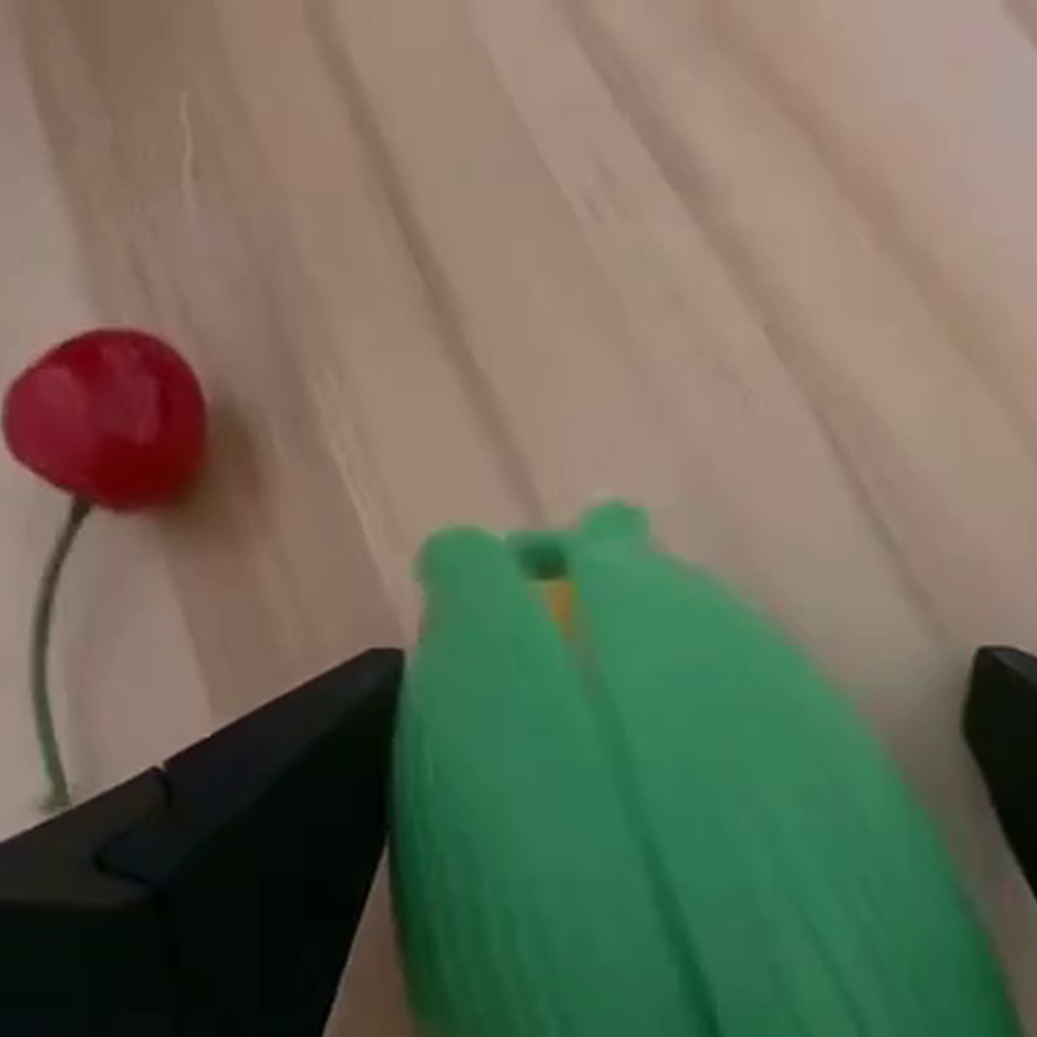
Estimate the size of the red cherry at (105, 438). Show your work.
Physical size: about 2.4 cm
Opposite edges: (105, 329), (105, 505)
Apparent size = 505 - 329 = 176 px
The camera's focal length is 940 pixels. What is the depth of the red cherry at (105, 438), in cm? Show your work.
Distance from the camera = focal length * physical size / apparent size = 940 * 2.4 / 176 = 12.8 cm
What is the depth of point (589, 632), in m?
0.100
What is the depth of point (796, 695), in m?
0.098
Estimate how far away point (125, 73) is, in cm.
16.2
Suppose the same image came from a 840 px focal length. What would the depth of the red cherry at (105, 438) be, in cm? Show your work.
Distance from the camera = focal length * physical size / apparent size = 840 * 2.4 / 176 = 11.5 cm
